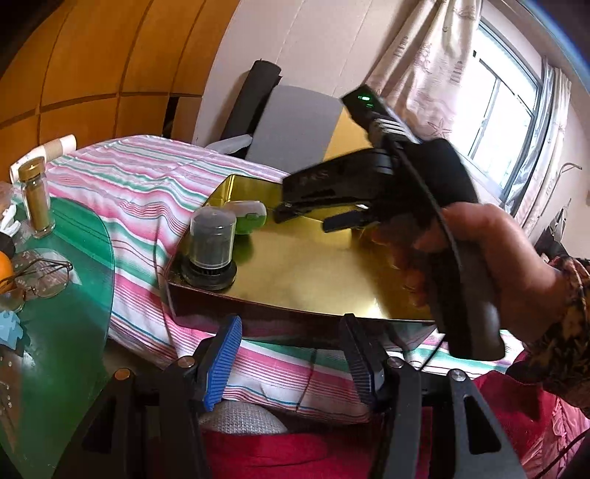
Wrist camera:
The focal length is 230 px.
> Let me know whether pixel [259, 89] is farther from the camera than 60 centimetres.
yes
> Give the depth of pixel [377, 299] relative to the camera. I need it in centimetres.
Depth: 28.5 centimetres.
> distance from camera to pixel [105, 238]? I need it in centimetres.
Its depth is about 20.9 centimetres.
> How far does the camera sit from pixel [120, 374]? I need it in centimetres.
Pixel [120, 374] sits about 6.0 centimetres away.
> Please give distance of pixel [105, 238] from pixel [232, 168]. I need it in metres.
Somewhere around 0.367 metres.
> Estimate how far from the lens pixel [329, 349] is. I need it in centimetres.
19.9 centimetres from the camera.
